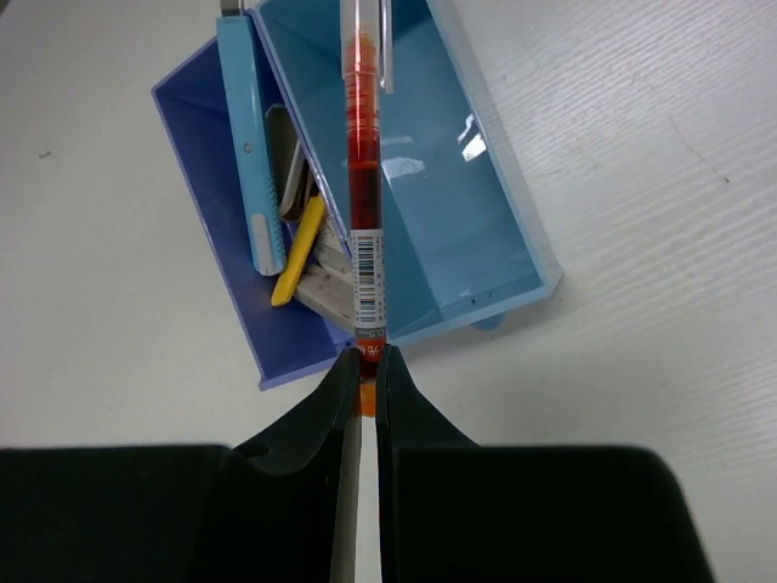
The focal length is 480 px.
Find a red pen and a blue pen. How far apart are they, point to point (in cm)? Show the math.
Red pen: at (362, 182), depth: about 13.8 cm
Blue pen: at (249, 157), depth: about 23.6 cm
Difference in the image plane: about 7.1 cm
Depth difference = 23.6 - 13.8 = 9.8 cm
Distance = sqrt(difference in the image plane^2 + depth difference^2) = sqrt(7.1^2 + 9.8^2) = 12.1 cm
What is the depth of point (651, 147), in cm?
22.0
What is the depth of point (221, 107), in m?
0.28
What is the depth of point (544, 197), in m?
0.24
